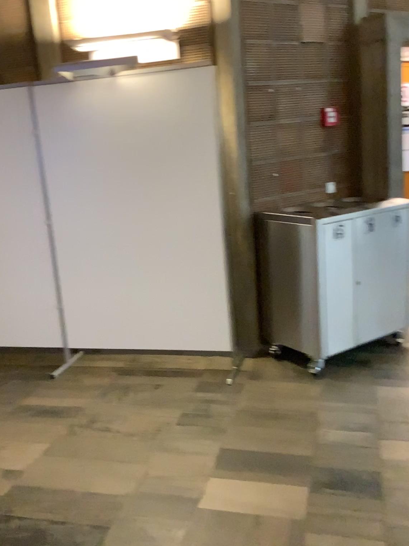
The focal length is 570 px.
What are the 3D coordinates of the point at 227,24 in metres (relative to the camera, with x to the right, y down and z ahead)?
(0.14, -1.54, 3.49)

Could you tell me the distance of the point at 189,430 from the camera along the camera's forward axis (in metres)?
3.08

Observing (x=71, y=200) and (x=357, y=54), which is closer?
(x=71, y=200)

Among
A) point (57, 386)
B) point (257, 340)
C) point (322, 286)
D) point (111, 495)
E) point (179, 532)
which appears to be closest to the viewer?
point (179, 532)

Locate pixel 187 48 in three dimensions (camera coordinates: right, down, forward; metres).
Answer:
(-0.11, -1.42, 3.57)

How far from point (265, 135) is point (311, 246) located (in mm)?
908

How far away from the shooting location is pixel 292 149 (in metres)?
3.98

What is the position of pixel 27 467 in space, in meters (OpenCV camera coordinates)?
(-0.87, 0.95, 2.84)

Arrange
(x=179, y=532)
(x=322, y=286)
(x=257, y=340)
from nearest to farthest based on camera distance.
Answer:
1. (x=179, y=532)
2. (x=322, y=286)
3. (x=257, y=340)

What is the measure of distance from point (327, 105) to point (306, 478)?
2646mm

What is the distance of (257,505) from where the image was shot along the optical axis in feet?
8.00

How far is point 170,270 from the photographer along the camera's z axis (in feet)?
12.3

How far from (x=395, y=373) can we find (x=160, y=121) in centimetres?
214

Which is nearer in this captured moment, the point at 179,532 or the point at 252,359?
the point at 179,532

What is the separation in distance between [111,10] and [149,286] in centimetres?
182

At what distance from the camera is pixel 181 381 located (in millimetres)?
3692

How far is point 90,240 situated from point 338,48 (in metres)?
2.25

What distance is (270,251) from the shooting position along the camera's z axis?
3871mm

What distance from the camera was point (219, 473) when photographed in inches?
105

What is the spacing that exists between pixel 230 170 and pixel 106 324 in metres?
1.36

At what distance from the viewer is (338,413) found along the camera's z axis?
3.15 metres

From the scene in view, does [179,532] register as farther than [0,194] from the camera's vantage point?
No

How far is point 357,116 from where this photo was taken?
14.0ft
